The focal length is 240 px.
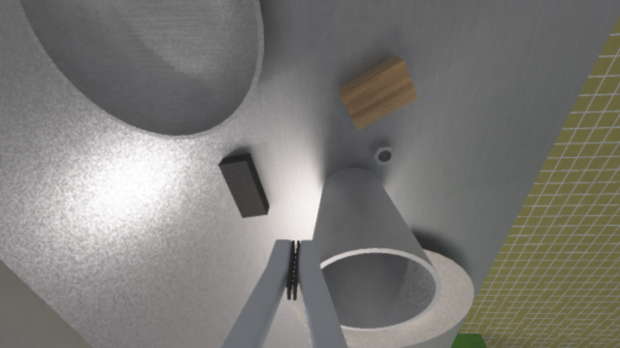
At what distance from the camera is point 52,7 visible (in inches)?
5.58

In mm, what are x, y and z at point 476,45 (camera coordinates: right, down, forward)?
(111, -86, 162)

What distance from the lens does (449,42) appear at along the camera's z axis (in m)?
0.162

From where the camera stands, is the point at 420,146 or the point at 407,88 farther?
the point at 420,146

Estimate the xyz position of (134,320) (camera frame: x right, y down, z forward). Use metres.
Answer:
(-0.262, 0.218, 0.366)

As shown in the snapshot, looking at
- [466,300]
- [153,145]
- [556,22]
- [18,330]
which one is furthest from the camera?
[18,330]

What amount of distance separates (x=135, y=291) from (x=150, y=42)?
1.046 feet

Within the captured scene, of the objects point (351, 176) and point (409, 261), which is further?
point (351, 176)

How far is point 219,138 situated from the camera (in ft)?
0.673

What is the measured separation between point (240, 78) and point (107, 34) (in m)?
0.091

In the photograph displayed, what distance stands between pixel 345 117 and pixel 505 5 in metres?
0.118

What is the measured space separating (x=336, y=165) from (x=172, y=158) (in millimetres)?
145

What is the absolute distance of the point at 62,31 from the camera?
0.148 m

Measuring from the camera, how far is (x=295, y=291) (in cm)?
10.9

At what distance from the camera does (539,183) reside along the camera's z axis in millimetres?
915

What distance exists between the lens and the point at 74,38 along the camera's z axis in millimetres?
153

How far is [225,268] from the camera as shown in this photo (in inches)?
11.56
